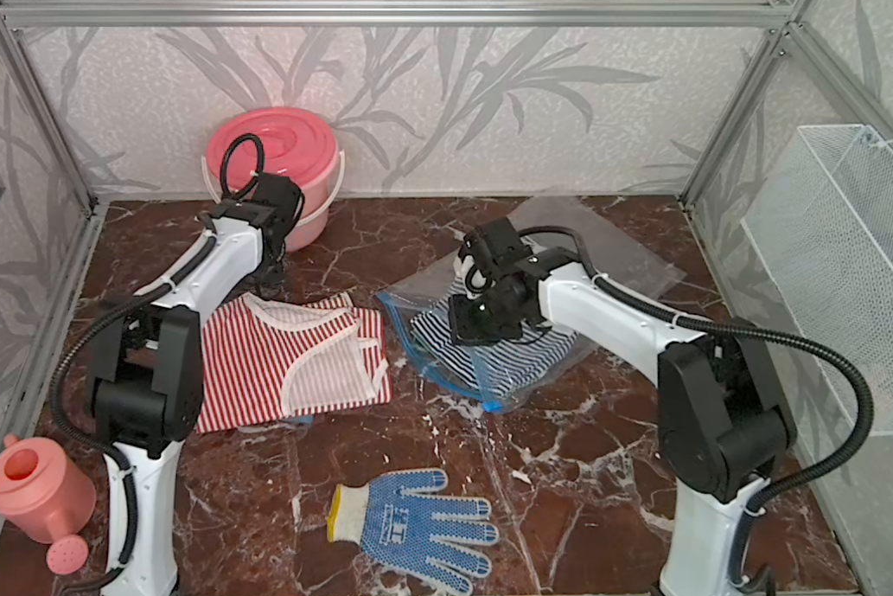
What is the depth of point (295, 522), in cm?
84.7
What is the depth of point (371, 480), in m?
0.879
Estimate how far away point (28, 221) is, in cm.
108.4
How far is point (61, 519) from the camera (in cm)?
77.6
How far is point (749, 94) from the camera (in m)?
1.060
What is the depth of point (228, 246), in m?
0.686
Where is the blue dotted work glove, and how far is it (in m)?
(399, 520), 0.846 m
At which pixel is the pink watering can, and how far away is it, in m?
(33, 483), 0.765 m
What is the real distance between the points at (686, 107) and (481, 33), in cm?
40.9
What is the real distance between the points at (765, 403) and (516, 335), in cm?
37.7
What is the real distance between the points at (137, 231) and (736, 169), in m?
1.099
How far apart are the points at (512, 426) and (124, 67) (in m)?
0.839
